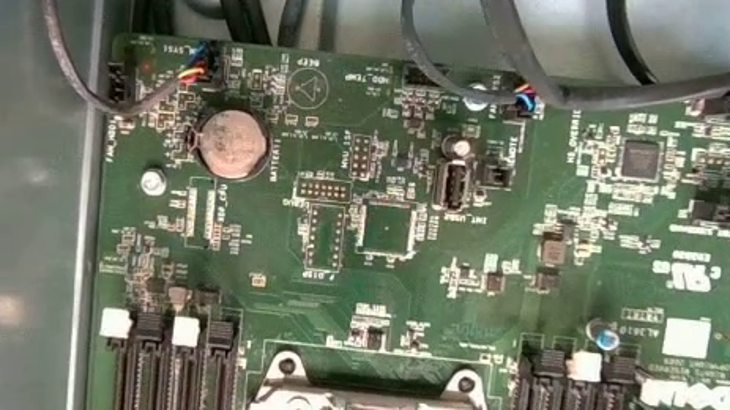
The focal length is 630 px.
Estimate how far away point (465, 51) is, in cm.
20.0
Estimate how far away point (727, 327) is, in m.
0.19
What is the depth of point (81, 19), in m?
0.17
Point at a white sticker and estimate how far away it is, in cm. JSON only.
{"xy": [685, 339], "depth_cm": 19.2}
